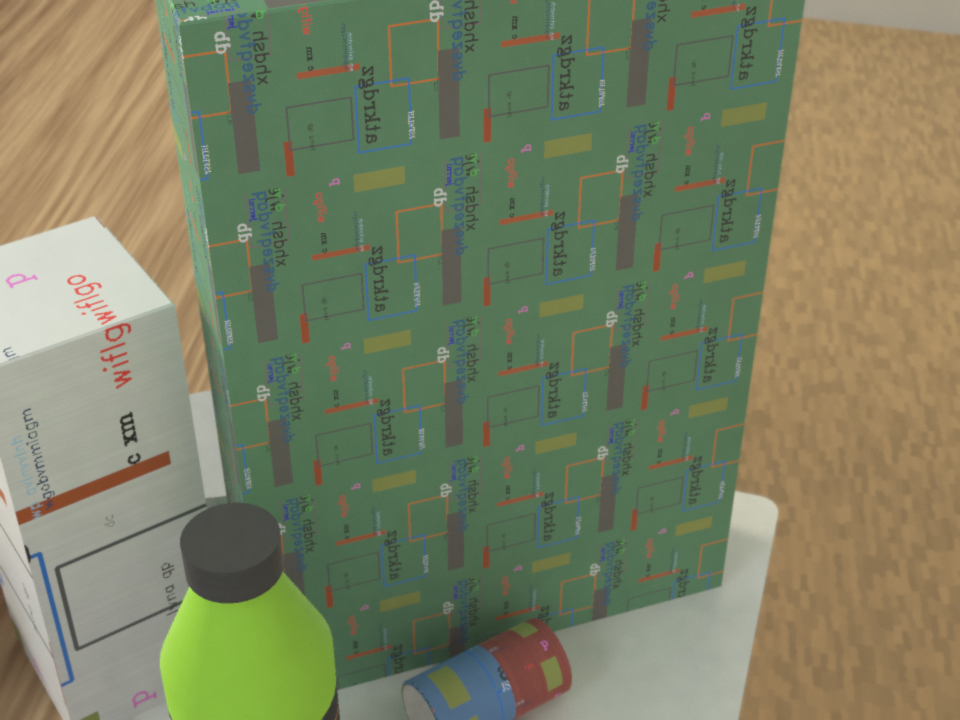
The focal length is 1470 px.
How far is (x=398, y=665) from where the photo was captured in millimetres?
611

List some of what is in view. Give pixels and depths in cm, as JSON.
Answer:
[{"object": "bottle", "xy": [245, 628], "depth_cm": 44.3}]

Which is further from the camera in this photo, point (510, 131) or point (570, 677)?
point (570, 677)

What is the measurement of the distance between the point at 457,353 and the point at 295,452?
0.068 meters

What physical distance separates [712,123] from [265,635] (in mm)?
226

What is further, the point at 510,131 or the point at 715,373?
the point at 715,373

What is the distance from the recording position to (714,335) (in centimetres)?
56.1

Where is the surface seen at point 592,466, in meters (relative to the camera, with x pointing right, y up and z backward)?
(0.045, -0.042, -0.581)

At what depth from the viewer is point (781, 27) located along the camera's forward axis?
488mm

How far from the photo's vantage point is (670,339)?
554mm

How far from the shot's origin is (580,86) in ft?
1.558

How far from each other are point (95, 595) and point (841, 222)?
2060 mm

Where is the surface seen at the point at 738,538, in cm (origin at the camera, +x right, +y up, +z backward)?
(12.0, -8.3, -67.9)

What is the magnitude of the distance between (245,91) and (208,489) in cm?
26.3

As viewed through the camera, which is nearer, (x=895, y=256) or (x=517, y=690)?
(x=517, y=690)

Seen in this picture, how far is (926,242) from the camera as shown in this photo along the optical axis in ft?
7.857

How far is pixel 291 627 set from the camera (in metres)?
0.453

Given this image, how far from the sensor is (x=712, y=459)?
60.2 cm
